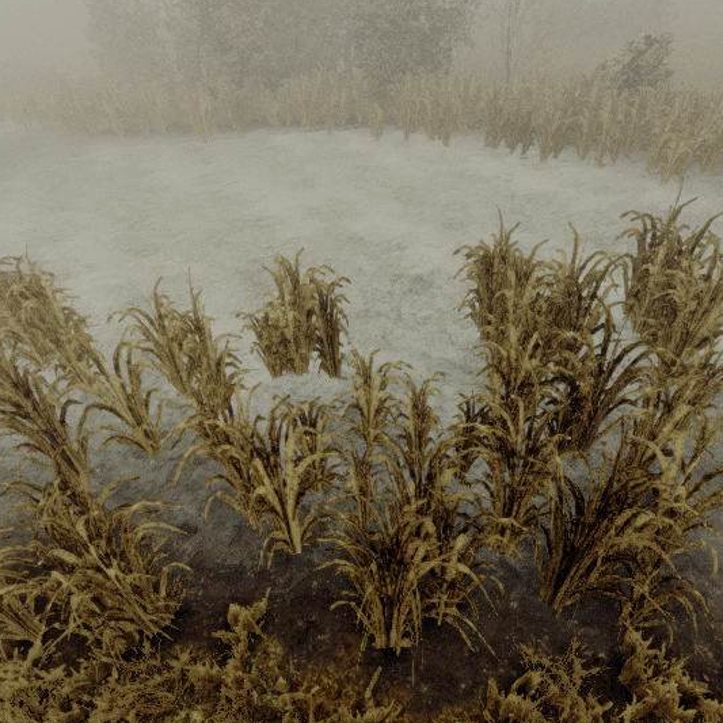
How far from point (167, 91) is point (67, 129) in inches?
238

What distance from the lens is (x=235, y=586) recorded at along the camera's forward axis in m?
4.13

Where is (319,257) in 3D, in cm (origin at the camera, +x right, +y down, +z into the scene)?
(-93, -229, 943)

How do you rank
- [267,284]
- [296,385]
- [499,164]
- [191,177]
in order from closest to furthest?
1. [296,385]
2. [267,284]
3. [499,164]
4. [191,177]

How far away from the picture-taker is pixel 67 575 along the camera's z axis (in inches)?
118

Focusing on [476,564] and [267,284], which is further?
[267,284]

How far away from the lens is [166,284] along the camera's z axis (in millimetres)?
8885

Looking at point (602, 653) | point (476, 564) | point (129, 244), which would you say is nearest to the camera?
point (476, 564)

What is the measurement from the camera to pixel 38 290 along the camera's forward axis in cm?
598

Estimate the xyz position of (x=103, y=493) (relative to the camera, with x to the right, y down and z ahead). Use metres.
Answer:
(-2.07, 1.05, 3.49)

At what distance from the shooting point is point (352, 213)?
11.2m

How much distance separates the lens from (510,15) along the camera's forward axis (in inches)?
730

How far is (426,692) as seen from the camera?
3.44 m

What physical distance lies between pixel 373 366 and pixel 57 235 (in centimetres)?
993

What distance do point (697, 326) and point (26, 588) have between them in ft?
22.6

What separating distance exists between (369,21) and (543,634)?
20902 millimetres

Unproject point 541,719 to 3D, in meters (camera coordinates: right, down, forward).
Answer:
(1.25, 2.49, 3.10)

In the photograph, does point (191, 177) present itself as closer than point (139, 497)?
No

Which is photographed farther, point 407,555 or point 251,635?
point 251,635

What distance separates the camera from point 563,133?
12809 millimetres

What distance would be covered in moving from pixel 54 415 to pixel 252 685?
3.18 metres

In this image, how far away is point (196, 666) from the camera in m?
3.36

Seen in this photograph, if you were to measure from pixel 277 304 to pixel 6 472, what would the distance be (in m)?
3.91
